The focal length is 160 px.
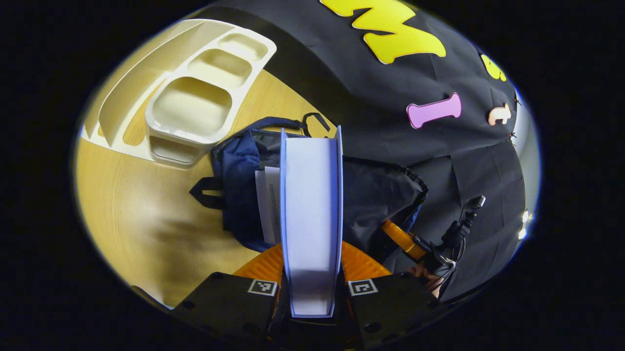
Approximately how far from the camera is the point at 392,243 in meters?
0.235

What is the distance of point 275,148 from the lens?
300 mm

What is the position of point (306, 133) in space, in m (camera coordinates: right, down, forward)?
(-0.019, -0.162, 0.478)

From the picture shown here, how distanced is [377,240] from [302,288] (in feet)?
0.680

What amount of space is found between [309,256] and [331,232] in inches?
1.08

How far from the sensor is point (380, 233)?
0.250 meters

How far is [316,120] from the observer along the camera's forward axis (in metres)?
0.562

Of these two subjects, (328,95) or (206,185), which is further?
(328,95)

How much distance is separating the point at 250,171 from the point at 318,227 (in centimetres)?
22.1

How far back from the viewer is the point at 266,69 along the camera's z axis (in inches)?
14.31

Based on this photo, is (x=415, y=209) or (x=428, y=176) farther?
(x=428, y=176)

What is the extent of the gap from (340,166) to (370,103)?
52.8 cm

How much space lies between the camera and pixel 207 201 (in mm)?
217

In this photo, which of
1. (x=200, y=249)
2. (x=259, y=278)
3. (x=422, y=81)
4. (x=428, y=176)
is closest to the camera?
(x=259, y=278)

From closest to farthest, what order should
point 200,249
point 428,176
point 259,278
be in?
point 259,278 → point 200,249 → point 428,176

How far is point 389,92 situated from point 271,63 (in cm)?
40.5

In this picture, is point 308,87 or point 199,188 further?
point 308,87

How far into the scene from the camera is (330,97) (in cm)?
49.1

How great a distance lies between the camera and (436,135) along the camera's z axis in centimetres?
53.4

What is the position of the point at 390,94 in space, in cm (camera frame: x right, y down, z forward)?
(27.4, -33.1, 41.4)

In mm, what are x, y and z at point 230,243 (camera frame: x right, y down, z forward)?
(-157, 143, 243)

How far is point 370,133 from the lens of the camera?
2.141ft

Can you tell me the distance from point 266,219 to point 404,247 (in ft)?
0.844
